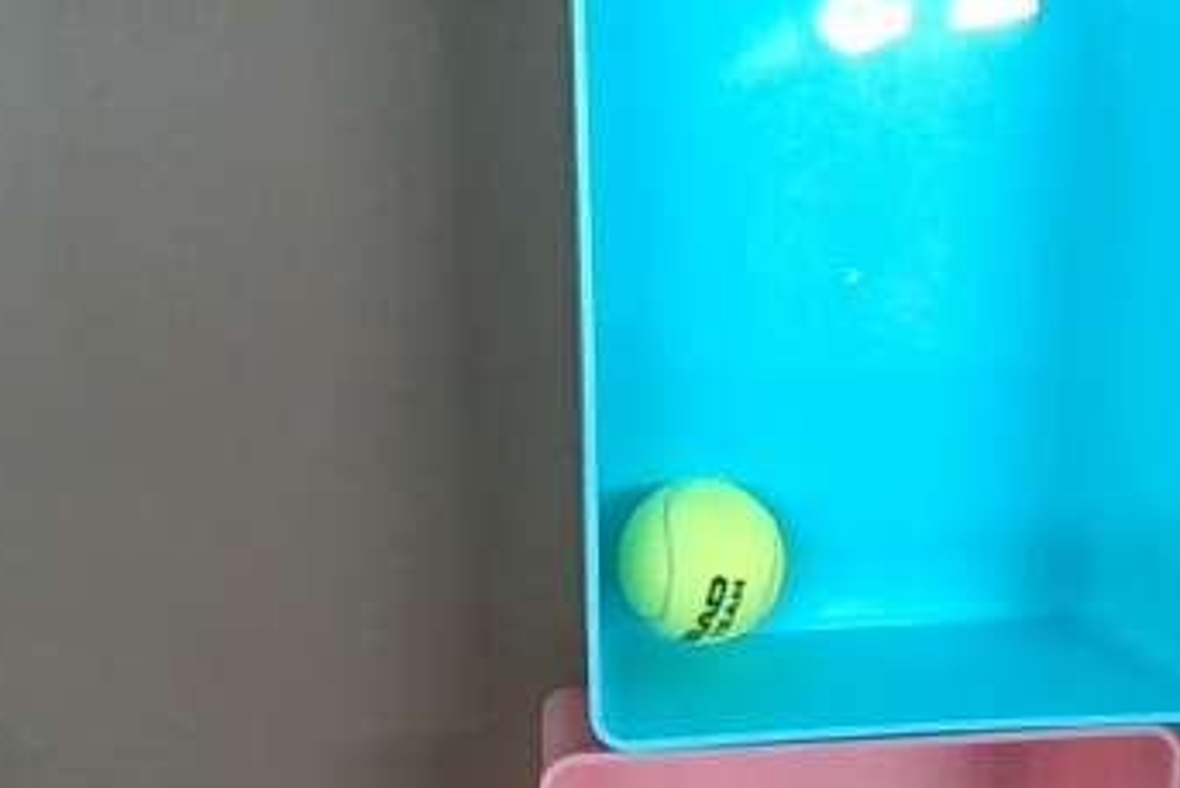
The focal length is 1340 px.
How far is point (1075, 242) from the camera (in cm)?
53.7
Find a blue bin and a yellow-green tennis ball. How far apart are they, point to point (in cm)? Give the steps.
Blue bin: at (937, 49), depth ~ 51.8 cm
Yellow-green tennis ball: at (700, 545), depth ~ 51.5 cm
Gap in the image plane ~ 21.6 cm
Depth gap = 51.8 - 51.5 = 0.3 cm
Total distance = sqrt(gap in the image plane**2 + depth gap**2) = sqrt(21.6**2 + 0.3**2) = 21.6 cm
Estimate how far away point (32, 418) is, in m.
0.55
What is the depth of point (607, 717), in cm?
49.2
